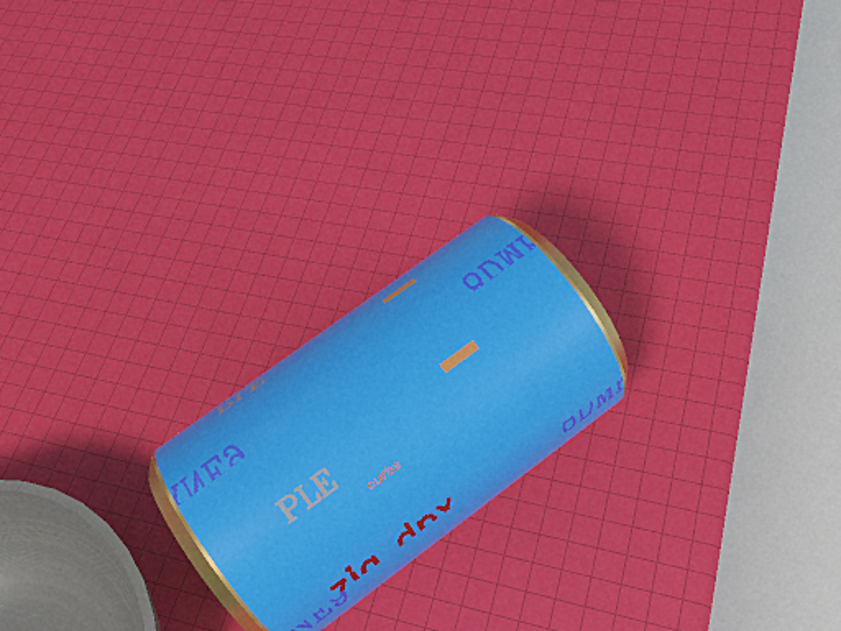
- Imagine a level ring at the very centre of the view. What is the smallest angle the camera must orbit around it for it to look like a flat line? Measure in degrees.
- 60°
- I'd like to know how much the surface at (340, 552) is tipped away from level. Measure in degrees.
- 57°
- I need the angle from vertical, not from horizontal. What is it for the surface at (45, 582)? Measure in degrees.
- 61°
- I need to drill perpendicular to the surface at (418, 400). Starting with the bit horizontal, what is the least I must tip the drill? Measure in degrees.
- 68°
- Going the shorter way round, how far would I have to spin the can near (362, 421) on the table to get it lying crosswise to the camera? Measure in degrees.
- 36°
